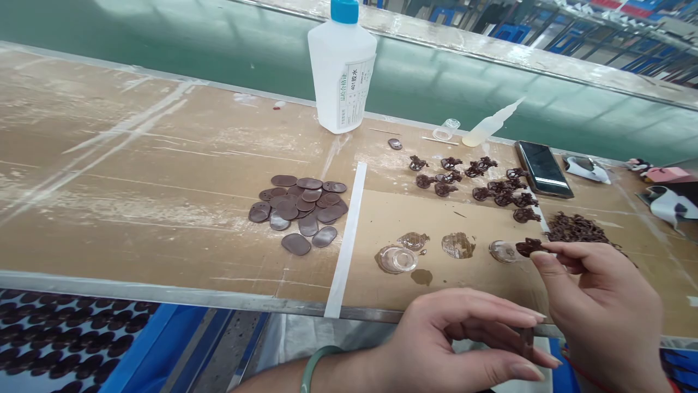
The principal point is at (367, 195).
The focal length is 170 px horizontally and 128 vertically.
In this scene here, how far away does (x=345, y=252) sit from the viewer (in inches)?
8.13

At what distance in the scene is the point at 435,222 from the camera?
0.243m

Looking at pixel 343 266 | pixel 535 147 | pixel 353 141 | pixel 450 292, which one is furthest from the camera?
pixel 535 147

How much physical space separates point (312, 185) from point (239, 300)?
0.179 m

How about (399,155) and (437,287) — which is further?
(399,155)

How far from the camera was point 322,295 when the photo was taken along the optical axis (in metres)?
0.183

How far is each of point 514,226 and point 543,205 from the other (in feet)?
0.340

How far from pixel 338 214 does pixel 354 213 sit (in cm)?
2.2

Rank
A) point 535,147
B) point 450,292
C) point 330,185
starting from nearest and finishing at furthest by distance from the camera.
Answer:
point 450,292 → point 330,185 → point 535,147

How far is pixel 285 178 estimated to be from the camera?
0.805 feet

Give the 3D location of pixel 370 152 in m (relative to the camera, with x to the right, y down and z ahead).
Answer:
(0.006, -0.100, 0.301)

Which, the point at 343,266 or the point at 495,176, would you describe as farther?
the point at 495,176

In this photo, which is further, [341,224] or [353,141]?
[353,141]

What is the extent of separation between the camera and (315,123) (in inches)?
12.38

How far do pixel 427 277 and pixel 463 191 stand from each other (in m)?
0.184

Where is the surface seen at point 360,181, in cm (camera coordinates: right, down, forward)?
(-1.0, -2.9, 26.5)

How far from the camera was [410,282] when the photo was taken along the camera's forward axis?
0.199 metres

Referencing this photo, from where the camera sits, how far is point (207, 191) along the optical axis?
0.722 ft

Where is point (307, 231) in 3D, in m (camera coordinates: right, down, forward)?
(-0.072, 0.058, 0.212)

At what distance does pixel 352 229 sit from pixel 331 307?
0.351 ft

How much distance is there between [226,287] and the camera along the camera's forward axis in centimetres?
17.5

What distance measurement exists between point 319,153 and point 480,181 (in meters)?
0.287

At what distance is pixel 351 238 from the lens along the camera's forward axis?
0.216 m
